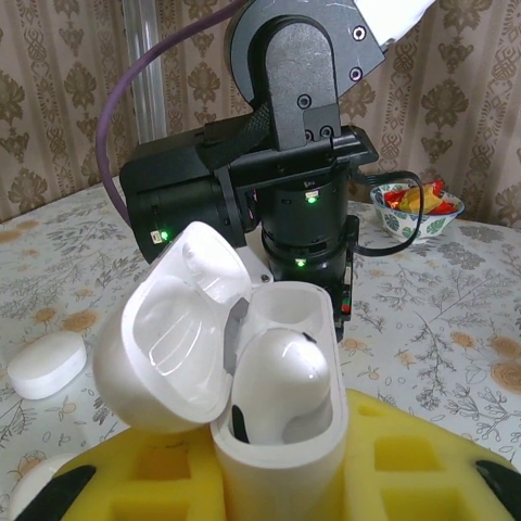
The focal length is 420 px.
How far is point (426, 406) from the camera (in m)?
0.323
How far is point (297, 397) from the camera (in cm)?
6.4
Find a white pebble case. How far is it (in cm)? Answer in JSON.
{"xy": [48, 364], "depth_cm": 31.6}
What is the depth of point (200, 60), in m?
0.760
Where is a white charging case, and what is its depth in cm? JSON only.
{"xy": [279, 478], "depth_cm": 5.6}
